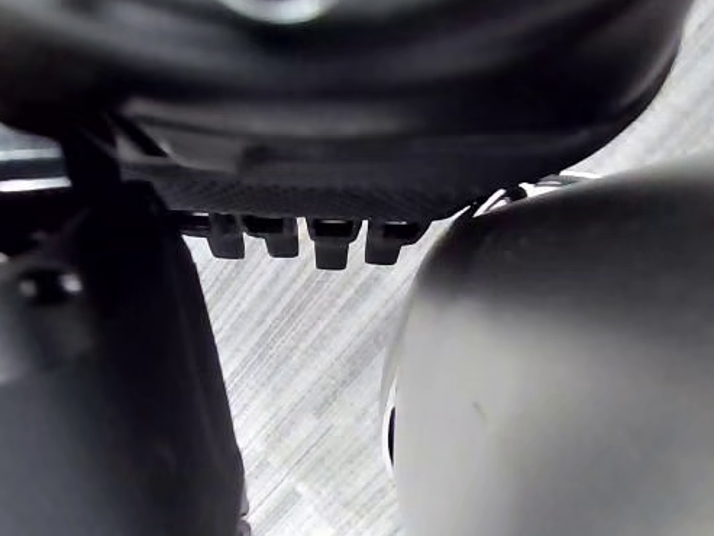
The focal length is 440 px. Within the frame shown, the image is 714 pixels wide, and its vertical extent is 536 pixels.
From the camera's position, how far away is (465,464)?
8.1cm

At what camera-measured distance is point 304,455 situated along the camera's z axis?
73.3cm

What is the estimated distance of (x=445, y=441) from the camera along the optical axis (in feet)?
0.287

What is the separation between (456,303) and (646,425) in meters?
0.047

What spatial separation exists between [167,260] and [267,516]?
0.834 metres

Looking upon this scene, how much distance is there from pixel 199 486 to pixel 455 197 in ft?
0.192

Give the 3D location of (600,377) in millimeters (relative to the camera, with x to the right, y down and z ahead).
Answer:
(34, 15, 62)

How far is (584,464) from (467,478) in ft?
0.082

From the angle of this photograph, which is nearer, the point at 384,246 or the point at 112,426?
the point at 112,426

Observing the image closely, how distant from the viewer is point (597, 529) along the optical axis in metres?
0.061

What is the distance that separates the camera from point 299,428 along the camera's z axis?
2.399 ft

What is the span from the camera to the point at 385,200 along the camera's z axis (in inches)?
2.91

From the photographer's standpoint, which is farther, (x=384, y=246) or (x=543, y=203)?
(x=384, y=246)

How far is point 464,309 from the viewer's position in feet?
0.312

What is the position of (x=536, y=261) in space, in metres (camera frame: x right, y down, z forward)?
(0.035, -0.001, 0.086)

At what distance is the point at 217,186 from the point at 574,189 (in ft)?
0.236

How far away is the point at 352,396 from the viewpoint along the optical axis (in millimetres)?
709

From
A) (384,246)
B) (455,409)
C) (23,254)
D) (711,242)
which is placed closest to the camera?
(23,254)

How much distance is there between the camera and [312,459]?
2.400 ft

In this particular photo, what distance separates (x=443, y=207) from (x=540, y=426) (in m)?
0.039

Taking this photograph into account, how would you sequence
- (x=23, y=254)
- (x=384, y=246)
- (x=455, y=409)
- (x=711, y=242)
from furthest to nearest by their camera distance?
(x=384, y=246), (x=455, y=409), (x=711, y=242), (x=23, y=254)

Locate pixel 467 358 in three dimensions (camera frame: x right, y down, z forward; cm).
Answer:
(2.2, 1.8, 8.6)

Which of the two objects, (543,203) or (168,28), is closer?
(168,28)
